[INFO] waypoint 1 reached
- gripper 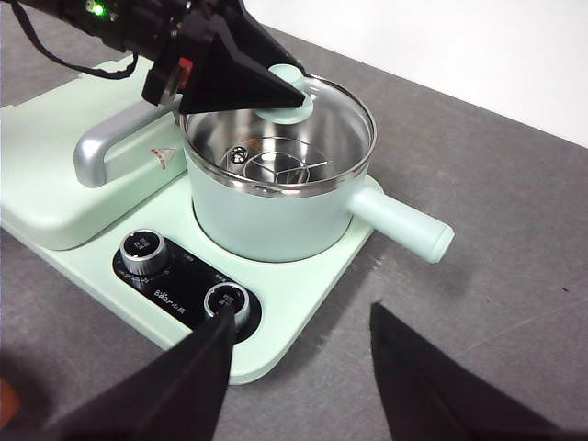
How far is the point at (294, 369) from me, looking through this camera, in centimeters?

35.2 centimetres

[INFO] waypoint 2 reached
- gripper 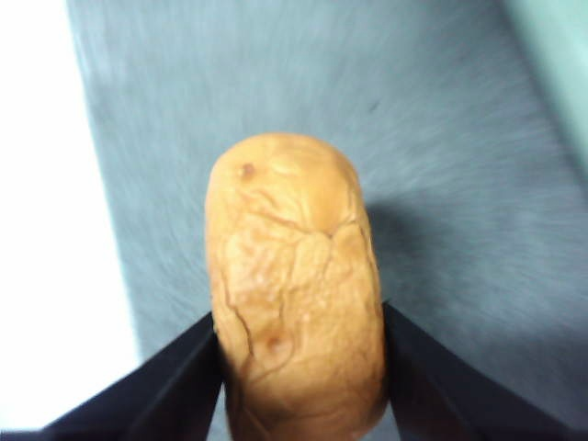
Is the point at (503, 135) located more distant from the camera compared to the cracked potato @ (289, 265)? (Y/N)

Y

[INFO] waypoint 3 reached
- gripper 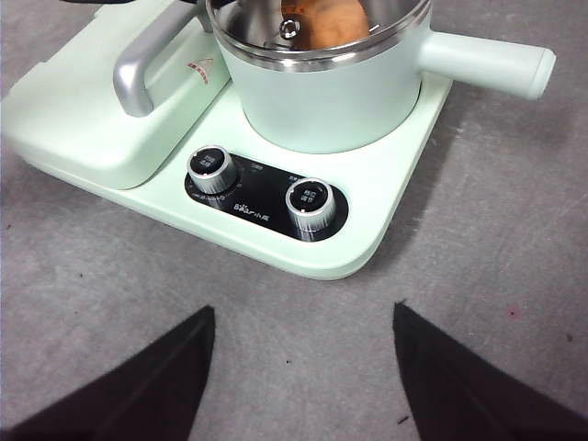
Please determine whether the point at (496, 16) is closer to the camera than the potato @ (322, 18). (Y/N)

N

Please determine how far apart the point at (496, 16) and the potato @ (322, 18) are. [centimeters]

29.0 centimetres

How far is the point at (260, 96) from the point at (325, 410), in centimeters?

22.3 centimetres

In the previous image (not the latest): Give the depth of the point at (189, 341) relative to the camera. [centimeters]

9.8 centimetres

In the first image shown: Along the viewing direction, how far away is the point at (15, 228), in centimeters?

34.8 centimetres

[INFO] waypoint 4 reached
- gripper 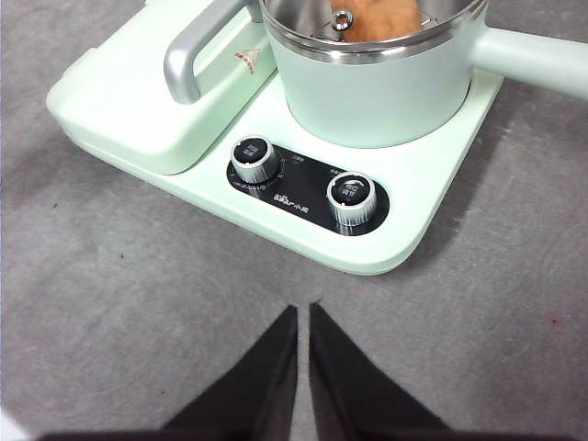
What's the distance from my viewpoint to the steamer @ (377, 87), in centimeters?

27.2 centimetres

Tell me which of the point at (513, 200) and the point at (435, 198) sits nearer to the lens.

the point at (435, 198)

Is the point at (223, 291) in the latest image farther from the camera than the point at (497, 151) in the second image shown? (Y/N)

Y

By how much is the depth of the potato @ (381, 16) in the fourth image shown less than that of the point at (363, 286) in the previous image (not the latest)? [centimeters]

4.4 centimetres

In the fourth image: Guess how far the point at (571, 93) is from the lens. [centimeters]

25.9 centimetres

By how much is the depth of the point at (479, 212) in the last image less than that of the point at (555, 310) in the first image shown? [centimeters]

7.8 centimetres

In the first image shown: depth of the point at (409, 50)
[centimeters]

68.0 centimetres

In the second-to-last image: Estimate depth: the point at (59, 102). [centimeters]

35.6 centimetres

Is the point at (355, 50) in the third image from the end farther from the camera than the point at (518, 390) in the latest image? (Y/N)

N

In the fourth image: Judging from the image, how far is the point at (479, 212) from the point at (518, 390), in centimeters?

13.6 centimetres

